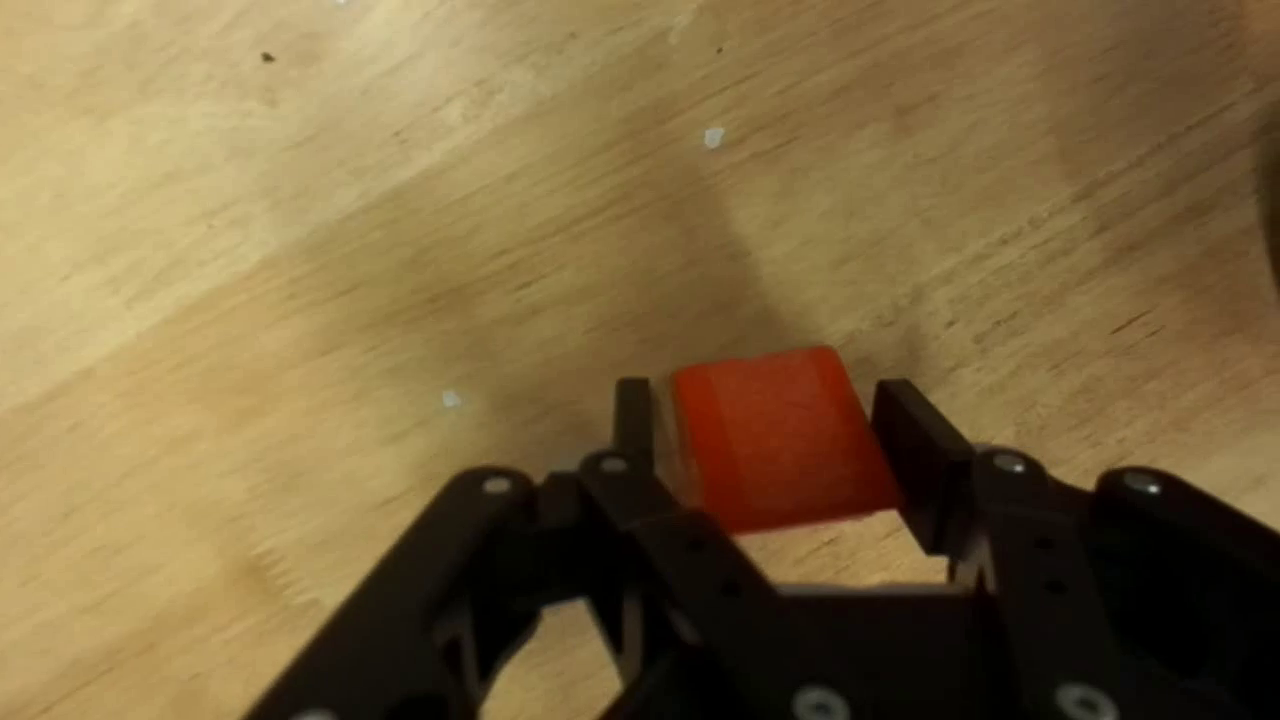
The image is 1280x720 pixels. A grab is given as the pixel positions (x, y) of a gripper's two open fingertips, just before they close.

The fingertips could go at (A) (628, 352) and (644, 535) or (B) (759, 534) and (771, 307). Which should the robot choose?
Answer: B

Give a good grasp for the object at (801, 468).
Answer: [[757, 554], [805, 280]]

